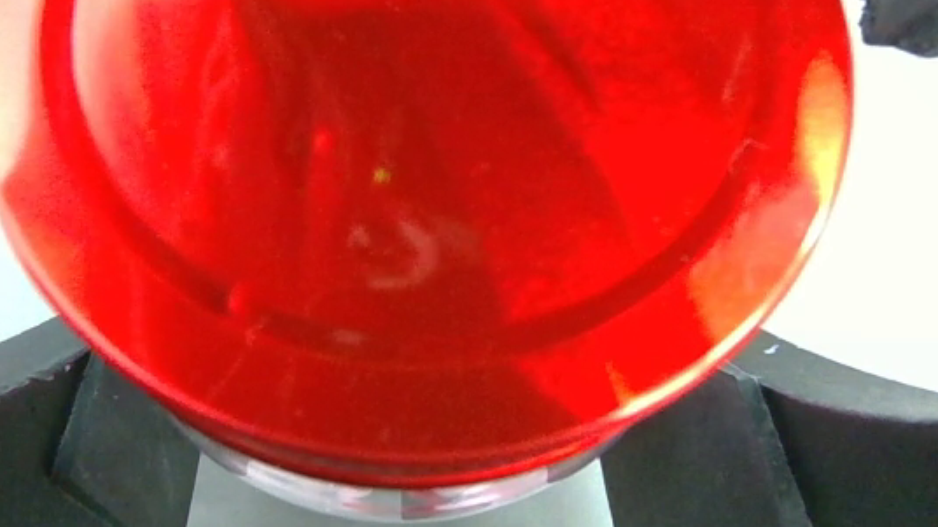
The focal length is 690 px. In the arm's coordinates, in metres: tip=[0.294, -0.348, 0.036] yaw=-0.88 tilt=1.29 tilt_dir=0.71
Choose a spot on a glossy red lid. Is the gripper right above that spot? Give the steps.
Glossy red lid: pixel (413, 74)
Going straight down, the gripper lands at: (398, 251)
Offset right in the picture ≈ 0.009 m
Offset up in the picture ≈ -0.016 m (measured parallel to the ground, though from here the point appears above the landing spot)
Picture right, in the arm's axes = (cos(yaw), sin(yaw)) = (cos(-0.88), sin(-0.88)) = (0.637, -0.771)
Picture up, in the arm's axes = (-sin(yaw), cos(yaw)) = (0.771, 0.637)
Move = offset right × picture right + offset up × picture up = 0.009 × (0.637, -0.771) + (-0.016) × (0.771, 0.637) = (-0.007, -0.017) m
Target = tip + move = (0.294, -0.348) + (-0.007, -0.017) = (0.287, -0.365) m
Distance to move = √((-0.007)² + (-0.017)²) = 0.018 m
Lined up (within 0.02 m)? 0.018 < 0.02, so yes
